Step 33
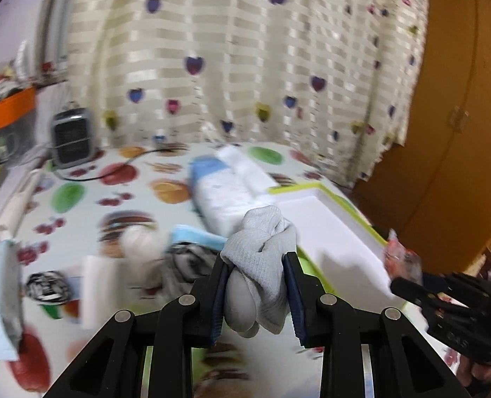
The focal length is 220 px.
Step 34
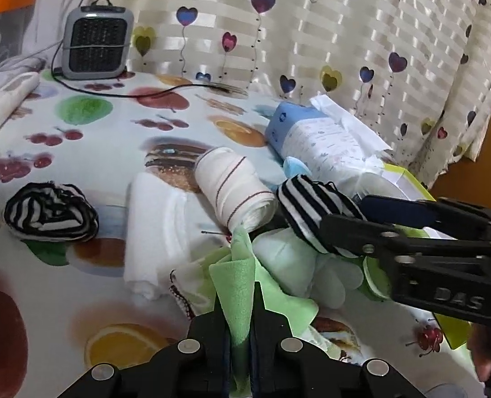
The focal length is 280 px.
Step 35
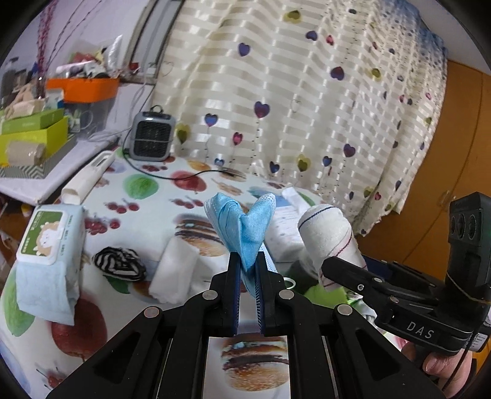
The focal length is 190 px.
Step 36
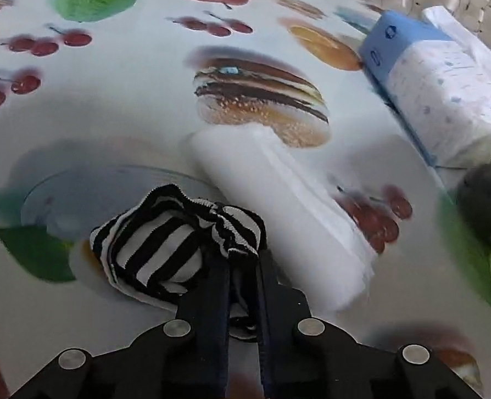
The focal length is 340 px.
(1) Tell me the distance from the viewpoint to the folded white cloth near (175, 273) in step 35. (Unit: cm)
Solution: 22.1
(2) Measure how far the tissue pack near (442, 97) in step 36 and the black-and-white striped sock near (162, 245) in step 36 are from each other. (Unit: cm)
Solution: 21.3
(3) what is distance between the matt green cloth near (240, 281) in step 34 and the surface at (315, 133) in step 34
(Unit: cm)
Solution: 24.0
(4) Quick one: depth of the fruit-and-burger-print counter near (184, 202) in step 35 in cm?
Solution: 37.6
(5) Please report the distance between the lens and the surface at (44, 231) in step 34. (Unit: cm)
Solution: 15.4
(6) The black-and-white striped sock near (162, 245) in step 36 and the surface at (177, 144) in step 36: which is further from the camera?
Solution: surface at (177, 144) in step 36
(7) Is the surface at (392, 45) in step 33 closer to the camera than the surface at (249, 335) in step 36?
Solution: Nope.
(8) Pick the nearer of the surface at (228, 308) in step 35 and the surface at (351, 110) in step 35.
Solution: surface at (228, 308) in step 35
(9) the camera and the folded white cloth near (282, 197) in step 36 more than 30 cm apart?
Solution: Nope.
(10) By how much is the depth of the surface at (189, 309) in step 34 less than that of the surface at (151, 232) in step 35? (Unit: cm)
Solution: 13.6
